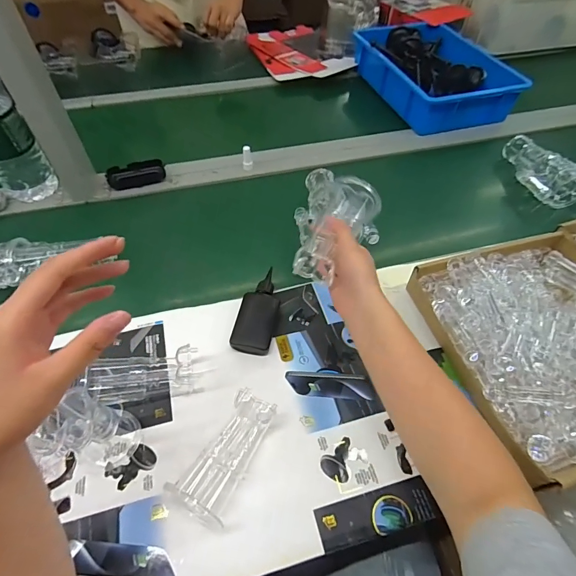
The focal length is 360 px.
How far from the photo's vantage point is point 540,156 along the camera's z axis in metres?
0.736

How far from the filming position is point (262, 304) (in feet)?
1.799

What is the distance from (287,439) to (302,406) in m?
0.045

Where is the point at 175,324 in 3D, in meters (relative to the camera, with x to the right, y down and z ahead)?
(-0.164, 0.052, 0.529)

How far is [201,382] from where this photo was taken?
482 mm

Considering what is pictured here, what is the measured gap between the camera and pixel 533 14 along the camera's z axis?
3.632 feet

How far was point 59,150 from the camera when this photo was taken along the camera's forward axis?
621 mm

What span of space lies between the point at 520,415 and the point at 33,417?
0.486 metres

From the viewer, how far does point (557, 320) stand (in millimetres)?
479

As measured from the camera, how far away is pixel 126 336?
51.1cm

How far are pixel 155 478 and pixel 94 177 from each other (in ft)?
1.936

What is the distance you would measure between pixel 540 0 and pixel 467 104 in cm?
62.0

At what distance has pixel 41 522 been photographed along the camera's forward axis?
0.269 meters

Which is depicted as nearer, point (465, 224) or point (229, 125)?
point (465, 224)

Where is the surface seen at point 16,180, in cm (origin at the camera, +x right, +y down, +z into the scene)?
(-52.9, -20.8, 70.8)

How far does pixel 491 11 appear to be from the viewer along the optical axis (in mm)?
1148

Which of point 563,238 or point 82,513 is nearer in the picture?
point 82,513

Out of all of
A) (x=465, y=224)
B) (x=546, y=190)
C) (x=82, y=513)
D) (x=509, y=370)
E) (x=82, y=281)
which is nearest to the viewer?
(x=82, y=281)

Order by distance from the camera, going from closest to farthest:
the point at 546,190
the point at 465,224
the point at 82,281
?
the point at 82,281 → the point at 546,190 → the point at 465,224

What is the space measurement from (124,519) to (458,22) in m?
1.442

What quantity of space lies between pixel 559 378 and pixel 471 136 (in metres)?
0.650

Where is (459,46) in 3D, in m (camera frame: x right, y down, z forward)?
(0.472, -0.665, 1.001)

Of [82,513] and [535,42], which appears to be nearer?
[82,513]
